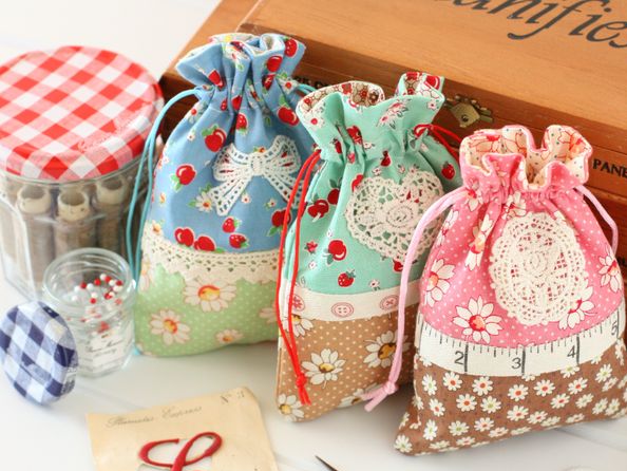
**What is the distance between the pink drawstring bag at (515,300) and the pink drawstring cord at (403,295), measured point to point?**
The distance is about 0.053 m.

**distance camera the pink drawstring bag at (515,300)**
About 0.797 m.

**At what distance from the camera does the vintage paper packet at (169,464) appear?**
Roughly 0.832 m from the viewpoint.

